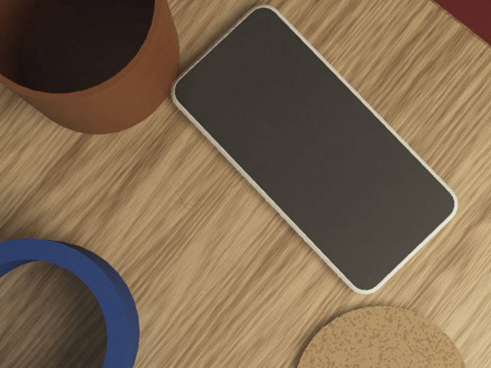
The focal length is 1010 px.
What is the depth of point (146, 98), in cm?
49.3
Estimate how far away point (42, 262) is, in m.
0.530
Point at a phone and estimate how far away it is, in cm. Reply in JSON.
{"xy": [314, 149], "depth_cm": 52.6}
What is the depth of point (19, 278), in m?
0.529
